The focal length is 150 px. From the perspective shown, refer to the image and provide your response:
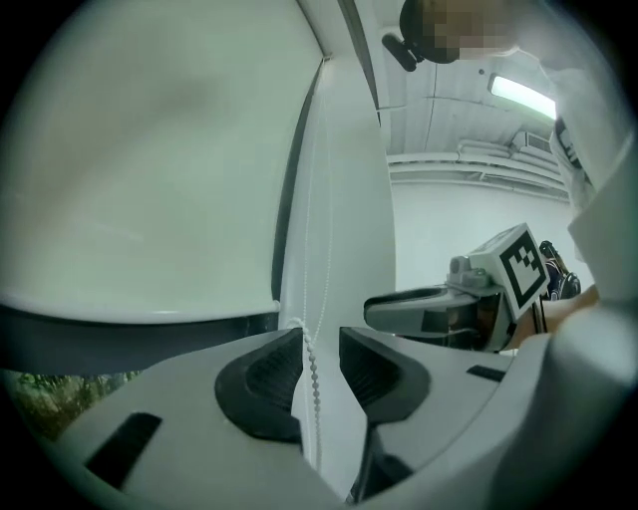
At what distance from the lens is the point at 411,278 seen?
1.559 metres

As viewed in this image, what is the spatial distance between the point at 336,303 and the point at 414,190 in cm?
224.1

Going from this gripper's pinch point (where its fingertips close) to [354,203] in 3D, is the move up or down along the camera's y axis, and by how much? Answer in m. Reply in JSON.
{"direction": "up", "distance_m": 0.160}

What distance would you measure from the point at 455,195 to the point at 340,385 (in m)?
2.551

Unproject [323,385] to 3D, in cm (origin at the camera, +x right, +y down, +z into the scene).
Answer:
(0.8, 26.6, 24.4)

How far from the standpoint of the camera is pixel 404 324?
0.121 meters

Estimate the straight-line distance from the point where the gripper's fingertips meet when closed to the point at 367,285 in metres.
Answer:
0.169

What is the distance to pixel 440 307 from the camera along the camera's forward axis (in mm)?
101

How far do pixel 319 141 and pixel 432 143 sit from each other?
7.100 ft

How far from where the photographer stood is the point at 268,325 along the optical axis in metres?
0.278

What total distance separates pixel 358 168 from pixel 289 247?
0.799 feet

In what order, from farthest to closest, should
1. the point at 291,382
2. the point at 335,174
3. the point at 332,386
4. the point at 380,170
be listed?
the point at 335,174
the point at 380,170
the point at 332,386
the point at 291,382

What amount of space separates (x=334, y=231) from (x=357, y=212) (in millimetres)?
61

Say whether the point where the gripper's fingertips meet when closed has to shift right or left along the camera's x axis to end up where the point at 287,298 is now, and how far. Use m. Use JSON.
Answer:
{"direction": "left", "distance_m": 0.078}

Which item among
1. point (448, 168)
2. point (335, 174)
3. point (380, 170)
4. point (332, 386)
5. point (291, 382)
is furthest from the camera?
point (448, 168)

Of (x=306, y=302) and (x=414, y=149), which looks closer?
(x=306, y=302)

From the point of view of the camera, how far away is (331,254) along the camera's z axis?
299mm

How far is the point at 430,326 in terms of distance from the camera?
105mm

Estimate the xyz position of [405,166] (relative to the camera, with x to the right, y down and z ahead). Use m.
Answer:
(1.115, -1.143, 1.635)

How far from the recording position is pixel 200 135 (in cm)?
14.1

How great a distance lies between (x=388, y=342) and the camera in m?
0.069

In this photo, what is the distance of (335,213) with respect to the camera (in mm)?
314

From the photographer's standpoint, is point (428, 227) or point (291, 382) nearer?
point (291, 382)

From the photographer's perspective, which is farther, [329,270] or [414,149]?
[414,149]

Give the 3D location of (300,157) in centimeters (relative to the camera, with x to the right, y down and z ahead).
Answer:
(-5.5, -28.1, 39.0)

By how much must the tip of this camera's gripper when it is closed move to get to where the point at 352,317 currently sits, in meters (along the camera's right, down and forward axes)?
(0.052, 0.062, 0.147)

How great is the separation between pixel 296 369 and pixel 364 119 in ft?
1.845
